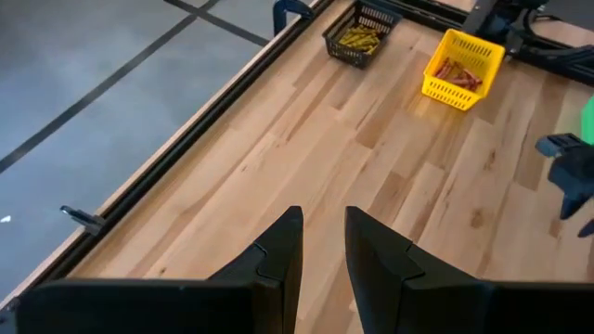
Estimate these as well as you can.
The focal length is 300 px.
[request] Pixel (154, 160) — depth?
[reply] ~50.6 cm
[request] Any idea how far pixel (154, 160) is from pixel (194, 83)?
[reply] ~140.5 cm
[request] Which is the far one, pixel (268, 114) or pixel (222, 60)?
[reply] Pixel (222, 60)
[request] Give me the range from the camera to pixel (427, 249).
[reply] ~44.7 cm
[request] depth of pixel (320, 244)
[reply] ~45.2 cm
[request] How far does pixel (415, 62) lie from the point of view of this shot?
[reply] ~63.6 cm
